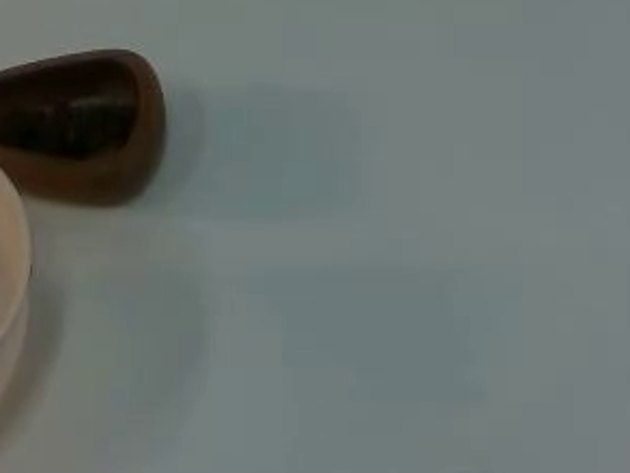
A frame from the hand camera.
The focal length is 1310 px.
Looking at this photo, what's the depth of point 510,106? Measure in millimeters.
559 millimeters
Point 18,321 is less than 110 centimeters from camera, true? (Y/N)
Y
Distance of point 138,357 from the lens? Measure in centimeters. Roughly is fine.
48 centimeters
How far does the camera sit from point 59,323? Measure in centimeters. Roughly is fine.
49 centimeters
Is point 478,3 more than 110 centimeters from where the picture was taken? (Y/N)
N
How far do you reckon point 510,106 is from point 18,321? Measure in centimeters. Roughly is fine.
24 centimeters
